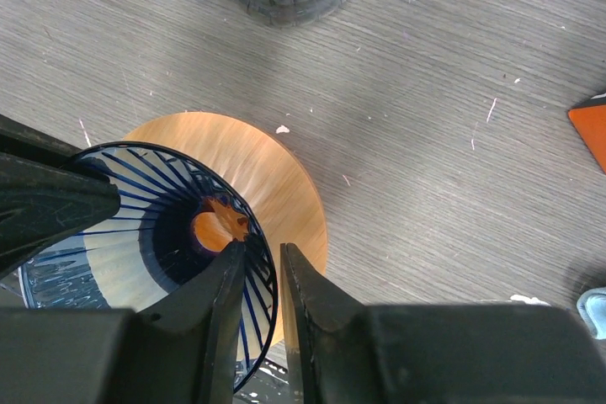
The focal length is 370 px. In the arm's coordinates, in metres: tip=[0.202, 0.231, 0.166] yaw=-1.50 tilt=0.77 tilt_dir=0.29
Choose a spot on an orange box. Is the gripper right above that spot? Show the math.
Orange box: pixel (600, 115)
Spot straight below the gripper: (260, 250)
Offset right in the picture ~ 0.189 m
Offset up in the picture ~ 0.066 m
Picture right, in the arm's axes = (cos(yaw), sin(yaw)) = (cos(-1.50), sin(-1.50)) = (0.071, -0.997)
Picture up, in the arm's axes = (-sin(yaw), cos(yaw)) = (0.997, 0.071)
Move = offset right * picture right + offset up * picture up = 0.189 * (0.071, -0.997) + 0.066 * (0.997, 0.071) = (0.079, -0.184) m
Goal = tip + move = (0.202, 0.231) + (0.079, -0.184) = (0.281, 0.047) m
Length of the move = sqrt(0.079**2 + (-0.184)**2) = 0.200 m
Lined up (within 0.02 m)? 0.200 >= 0.02, so no
